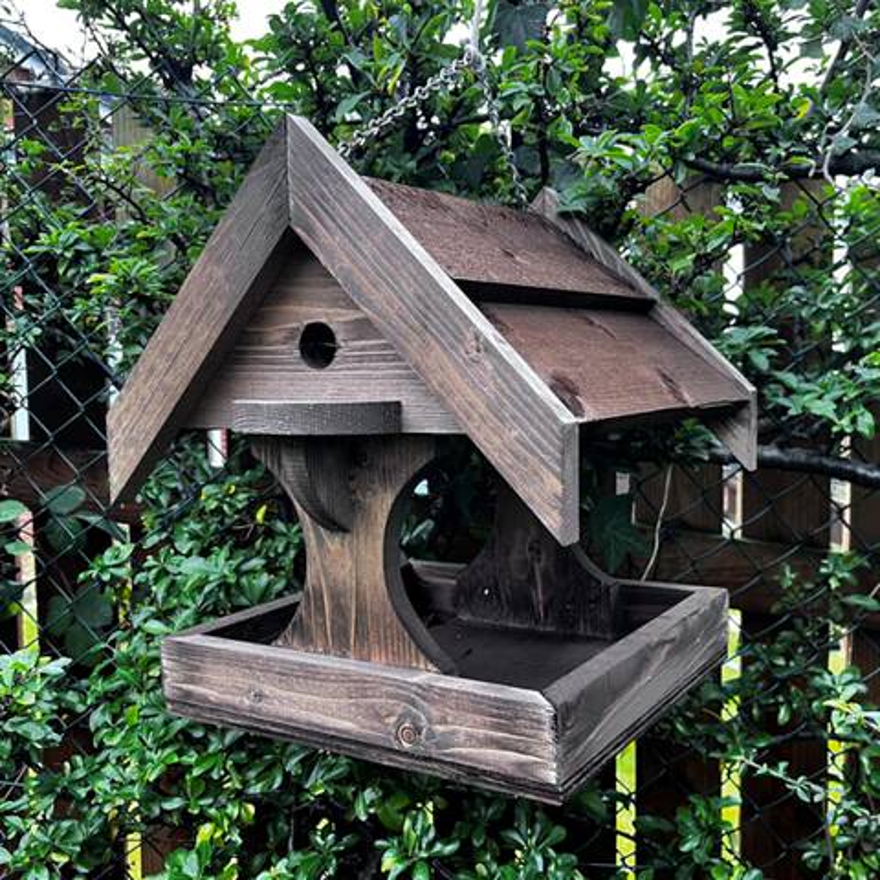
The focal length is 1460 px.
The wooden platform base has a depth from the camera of 117.5 centimeters.
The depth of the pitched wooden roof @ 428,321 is 115.0 centimeters.
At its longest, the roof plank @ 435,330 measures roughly 39.5 centimeters.
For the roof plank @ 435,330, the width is 6.7 centimeters.
